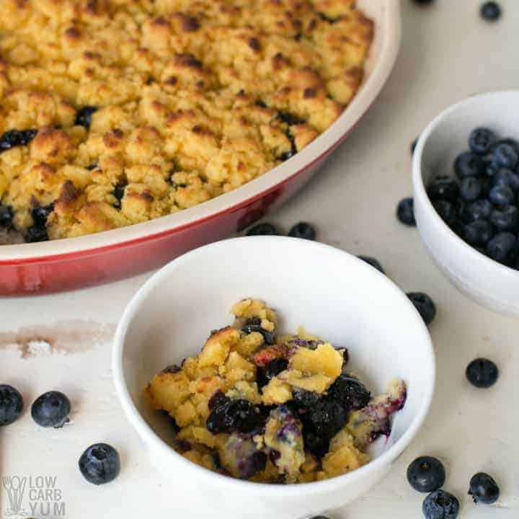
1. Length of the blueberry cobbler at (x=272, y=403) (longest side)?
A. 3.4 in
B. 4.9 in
A
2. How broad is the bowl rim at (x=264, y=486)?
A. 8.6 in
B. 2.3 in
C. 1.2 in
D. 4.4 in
D
